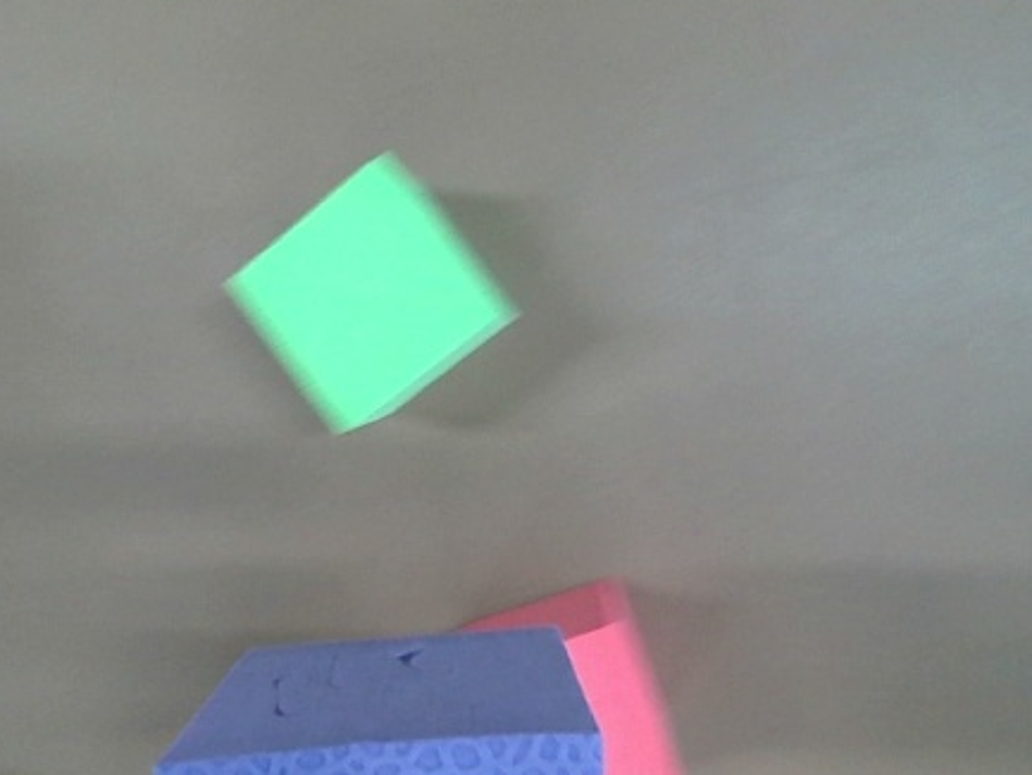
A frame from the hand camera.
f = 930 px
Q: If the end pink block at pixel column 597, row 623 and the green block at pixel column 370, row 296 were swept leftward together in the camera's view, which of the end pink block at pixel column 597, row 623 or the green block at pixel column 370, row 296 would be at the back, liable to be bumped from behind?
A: The end pink block.
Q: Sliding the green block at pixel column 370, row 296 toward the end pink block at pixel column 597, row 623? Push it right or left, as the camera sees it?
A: Right.
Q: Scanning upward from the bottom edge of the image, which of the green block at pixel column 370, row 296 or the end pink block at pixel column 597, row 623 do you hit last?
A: The green block.
